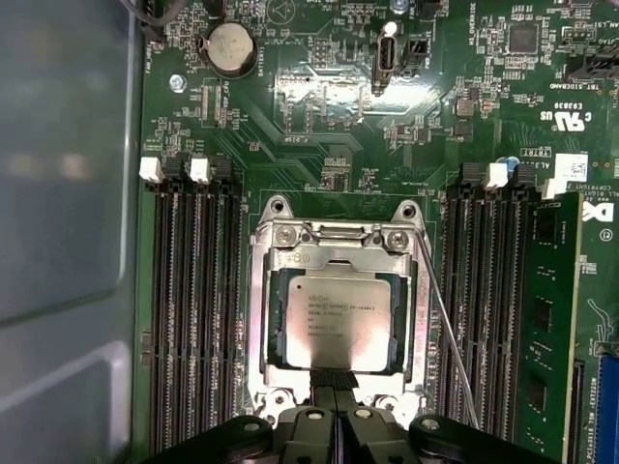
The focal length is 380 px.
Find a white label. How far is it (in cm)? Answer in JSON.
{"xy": [571, 164], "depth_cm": 15.8}
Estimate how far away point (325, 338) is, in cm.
15.9
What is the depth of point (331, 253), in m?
0.158
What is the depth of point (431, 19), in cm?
16.0
